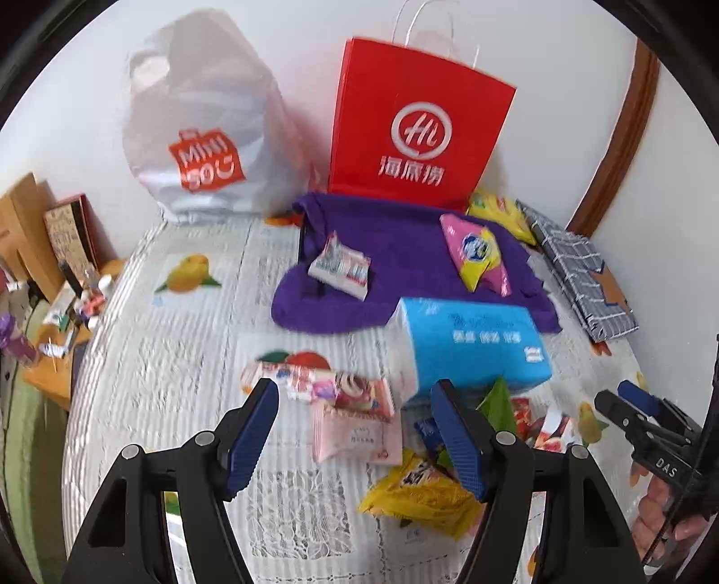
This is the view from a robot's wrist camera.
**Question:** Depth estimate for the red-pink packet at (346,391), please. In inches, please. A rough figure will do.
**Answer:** It's roughly 8in from the lens.

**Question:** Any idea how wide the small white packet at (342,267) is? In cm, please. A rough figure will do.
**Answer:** My estimate is 6cm.

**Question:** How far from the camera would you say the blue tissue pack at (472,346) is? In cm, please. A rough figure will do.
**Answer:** Its depth is about 21cm.

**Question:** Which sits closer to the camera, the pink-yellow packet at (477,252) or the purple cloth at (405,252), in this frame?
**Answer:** The pink-yellow packet is nearer.

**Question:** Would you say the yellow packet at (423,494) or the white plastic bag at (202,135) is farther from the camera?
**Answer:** Farther: the white plastic bag

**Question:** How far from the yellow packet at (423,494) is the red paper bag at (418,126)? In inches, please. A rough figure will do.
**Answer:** Somewhere around 16in.

